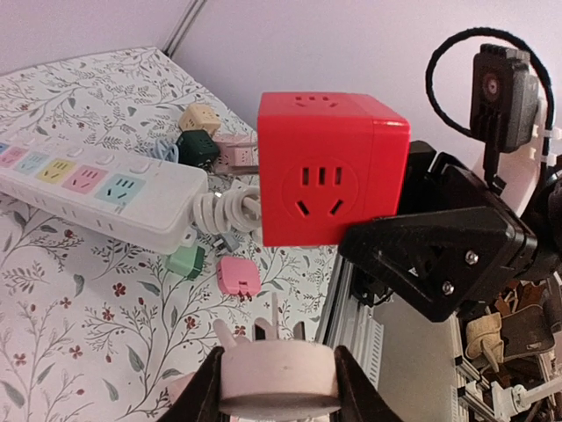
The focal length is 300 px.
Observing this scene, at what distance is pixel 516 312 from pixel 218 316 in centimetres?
217.7

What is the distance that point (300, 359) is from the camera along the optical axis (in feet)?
0.229

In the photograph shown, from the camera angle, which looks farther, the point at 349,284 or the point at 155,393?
the point at 349,284

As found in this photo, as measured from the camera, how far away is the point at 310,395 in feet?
0.213

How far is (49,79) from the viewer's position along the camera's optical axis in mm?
401

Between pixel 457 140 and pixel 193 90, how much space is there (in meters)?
0.678

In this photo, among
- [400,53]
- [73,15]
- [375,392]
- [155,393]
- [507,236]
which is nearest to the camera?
[375,392]

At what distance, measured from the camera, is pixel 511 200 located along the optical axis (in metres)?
0.136

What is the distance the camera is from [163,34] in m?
0.693

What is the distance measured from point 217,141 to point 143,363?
0.376 metres

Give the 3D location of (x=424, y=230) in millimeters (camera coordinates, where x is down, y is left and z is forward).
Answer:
(10, -62, 116)

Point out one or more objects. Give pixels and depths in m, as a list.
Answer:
- red socket cube (329, 167): 0.110 m
- plug (277, 382): 0.065 m

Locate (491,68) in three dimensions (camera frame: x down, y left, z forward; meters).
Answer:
(-0.070, -0.108, 0.114)

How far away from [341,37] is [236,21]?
0.279 m

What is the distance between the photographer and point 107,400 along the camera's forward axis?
22.4cm

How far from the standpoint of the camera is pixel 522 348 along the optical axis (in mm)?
1285

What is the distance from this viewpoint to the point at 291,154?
0.107 metres

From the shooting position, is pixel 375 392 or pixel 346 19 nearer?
pixel 375 392
